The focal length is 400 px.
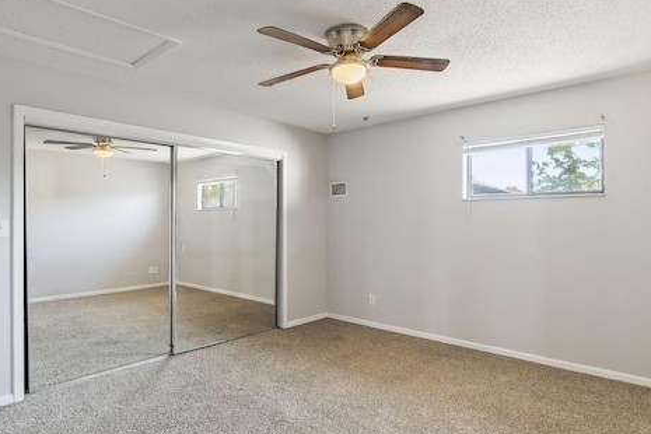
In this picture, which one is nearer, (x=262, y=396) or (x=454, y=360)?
(x=262, y=396)

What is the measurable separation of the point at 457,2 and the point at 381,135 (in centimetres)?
260

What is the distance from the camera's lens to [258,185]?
4677 mm

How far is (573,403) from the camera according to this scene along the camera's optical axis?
267 centimetres

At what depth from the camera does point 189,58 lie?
281cm

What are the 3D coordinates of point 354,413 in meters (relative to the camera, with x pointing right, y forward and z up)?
(0.20, 2.60, -1.28)

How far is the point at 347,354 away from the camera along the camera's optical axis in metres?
3.74

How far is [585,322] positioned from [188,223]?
3.74m

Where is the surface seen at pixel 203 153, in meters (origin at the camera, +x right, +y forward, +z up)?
(-1.24, 4.07, 0.65)

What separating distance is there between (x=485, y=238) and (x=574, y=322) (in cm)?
102

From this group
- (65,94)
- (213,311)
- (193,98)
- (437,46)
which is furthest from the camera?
(213,311)

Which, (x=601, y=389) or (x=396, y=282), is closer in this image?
(x=601, y=389)

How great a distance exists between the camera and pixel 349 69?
228 cm

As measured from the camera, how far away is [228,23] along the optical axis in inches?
90.2

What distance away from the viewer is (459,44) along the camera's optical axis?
252 cm

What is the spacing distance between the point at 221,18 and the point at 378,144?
2.71 metres

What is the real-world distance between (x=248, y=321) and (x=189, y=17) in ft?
11.0

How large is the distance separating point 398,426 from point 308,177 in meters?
3.20

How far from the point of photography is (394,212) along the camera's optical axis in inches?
177

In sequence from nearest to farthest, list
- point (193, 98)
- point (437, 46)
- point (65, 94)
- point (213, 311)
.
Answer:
1. point (437, 46)
2. point (65, 94)
3. point (193, 98)
4. point (213, 311)

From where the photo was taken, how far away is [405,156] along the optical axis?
4410 mm

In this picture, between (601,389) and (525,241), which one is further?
(525,241)

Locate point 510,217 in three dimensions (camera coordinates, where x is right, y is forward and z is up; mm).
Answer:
(1730, 3636, -4)
